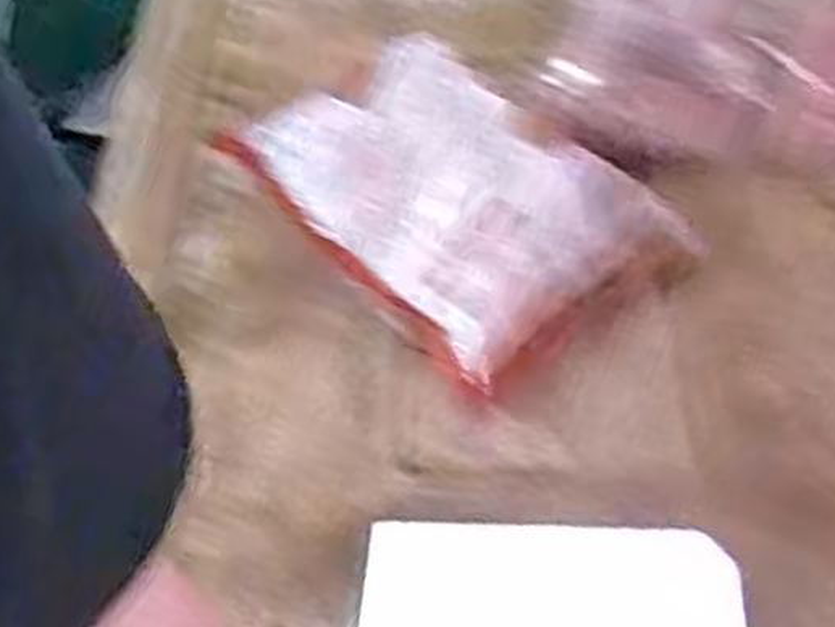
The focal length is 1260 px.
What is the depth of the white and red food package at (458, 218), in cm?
70.1
